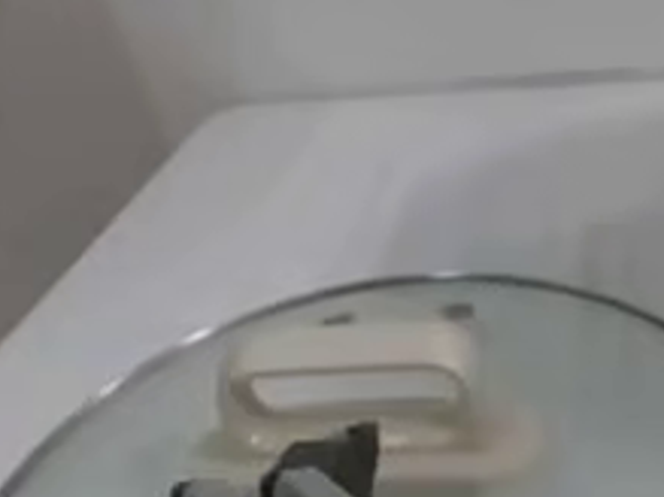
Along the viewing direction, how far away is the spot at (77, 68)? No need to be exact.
Roughly 76 cm
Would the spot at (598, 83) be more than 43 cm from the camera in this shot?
Yes
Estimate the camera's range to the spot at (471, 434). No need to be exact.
Roughly 33 cm
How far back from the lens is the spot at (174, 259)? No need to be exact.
Roughly 55 cm
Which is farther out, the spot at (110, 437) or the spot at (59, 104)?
The spot at (59, 104)
